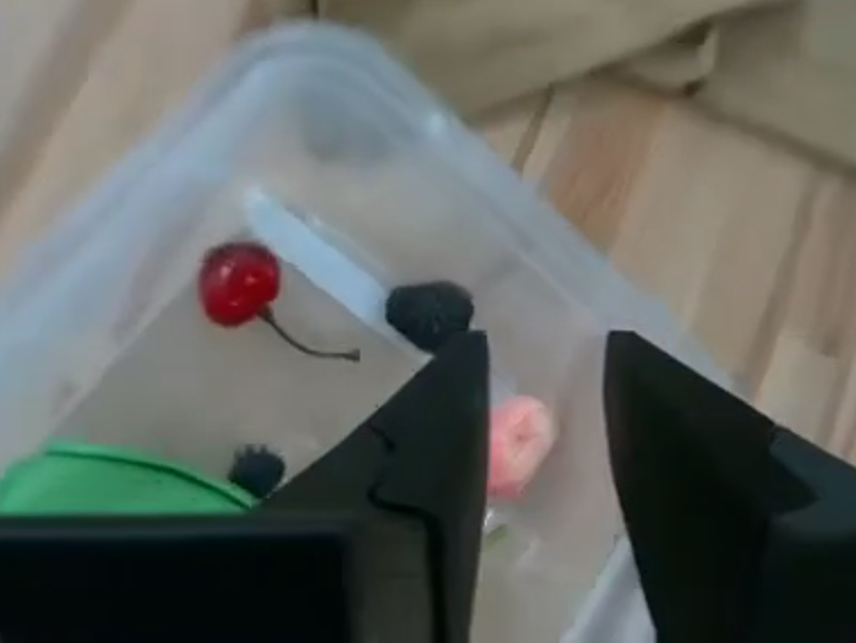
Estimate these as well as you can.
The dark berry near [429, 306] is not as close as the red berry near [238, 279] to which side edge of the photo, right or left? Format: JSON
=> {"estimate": "left"}
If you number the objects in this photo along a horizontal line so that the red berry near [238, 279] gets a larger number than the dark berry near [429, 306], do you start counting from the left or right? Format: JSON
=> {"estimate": "right"}
